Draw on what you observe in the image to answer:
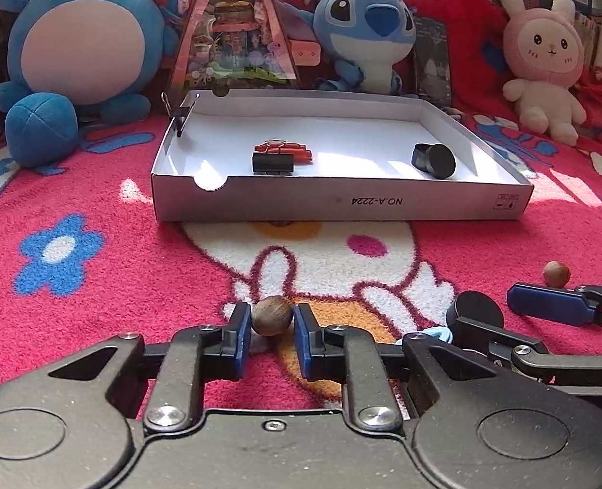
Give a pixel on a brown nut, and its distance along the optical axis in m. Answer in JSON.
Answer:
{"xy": [272, 315], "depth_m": 0.156}

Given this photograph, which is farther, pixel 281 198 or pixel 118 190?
pixel 118 190

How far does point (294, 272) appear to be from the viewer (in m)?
0.203

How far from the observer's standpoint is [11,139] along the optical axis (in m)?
0.242

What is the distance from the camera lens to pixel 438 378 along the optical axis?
0.245 ft

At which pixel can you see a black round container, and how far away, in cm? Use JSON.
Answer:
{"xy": [435, 160], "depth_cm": 31.0}

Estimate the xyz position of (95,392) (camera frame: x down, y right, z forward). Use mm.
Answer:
(32, -42, 62)

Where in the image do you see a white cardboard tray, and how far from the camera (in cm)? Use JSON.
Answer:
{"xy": [339, 199], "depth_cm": 23.3}

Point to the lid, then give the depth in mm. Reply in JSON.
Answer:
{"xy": [475, 308], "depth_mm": 177}

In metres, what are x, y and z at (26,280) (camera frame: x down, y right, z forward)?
(0.024, -0.161, 0.167)

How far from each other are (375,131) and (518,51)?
0.373 m

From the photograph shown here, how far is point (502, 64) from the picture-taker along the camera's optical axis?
1.772 ft

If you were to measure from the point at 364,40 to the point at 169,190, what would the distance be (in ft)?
1.094

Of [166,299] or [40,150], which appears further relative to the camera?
[40,150]

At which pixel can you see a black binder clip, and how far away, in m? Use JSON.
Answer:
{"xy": [272, 162], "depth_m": 0.279}

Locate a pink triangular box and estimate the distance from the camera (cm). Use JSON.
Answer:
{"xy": [235, 17], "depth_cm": 37.0}

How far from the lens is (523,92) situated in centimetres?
51.3

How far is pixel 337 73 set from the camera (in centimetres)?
44.6

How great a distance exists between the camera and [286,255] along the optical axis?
213 mm

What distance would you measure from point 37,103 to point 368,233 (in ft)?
1.017

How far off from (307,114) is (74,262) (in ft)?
1.043

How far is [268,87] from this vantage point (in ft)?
1.376

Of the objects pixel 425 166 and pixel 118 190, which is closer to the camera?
pixel 118 190
